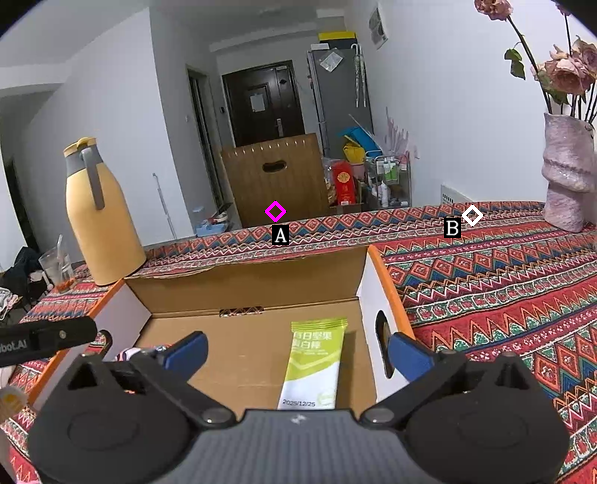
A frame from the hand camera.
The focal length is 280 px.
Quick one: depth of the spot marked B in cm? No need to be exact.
49
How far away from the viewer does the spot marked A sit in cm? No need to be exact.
108
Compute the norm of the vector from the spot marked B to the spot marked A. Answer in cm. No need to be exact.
76
